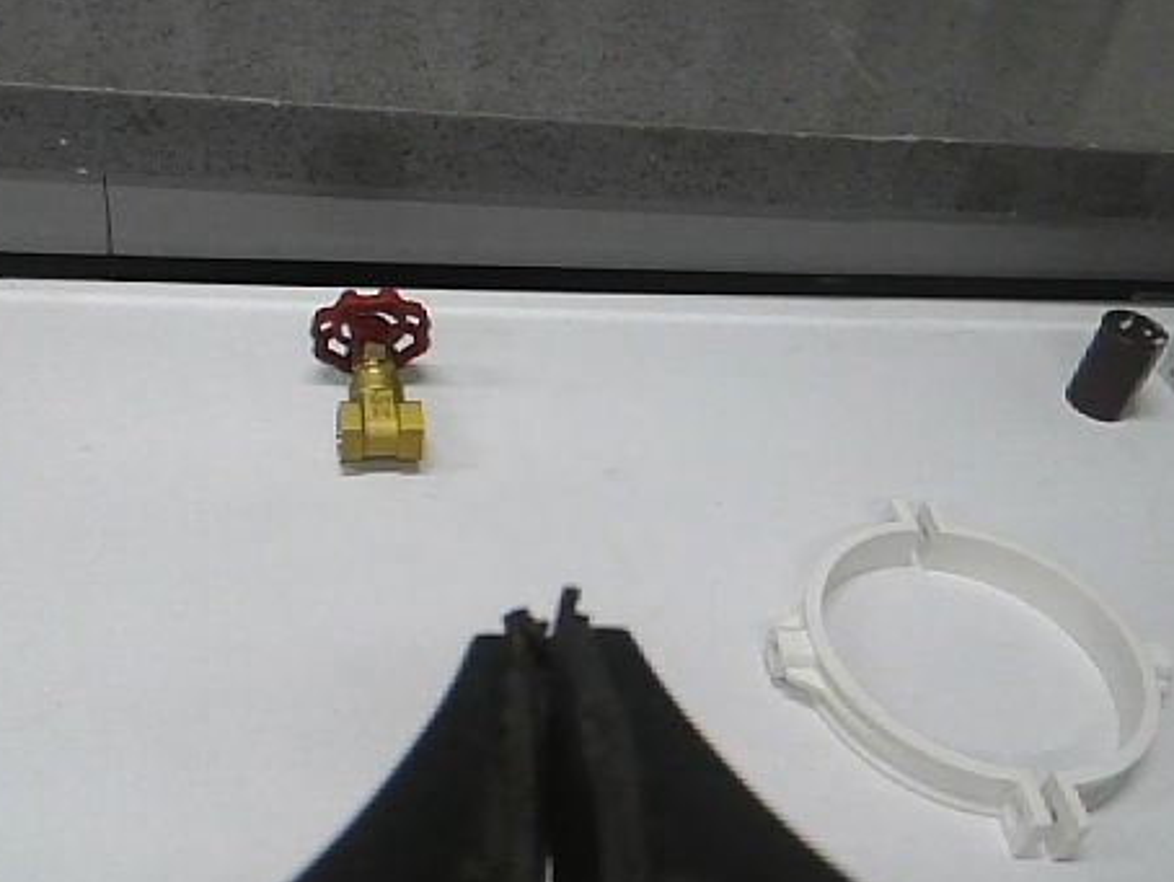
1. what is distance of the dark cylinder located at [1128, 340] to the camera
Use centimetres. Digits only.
58.7
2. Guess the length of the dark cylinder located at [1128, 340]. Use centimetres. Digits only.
5.2
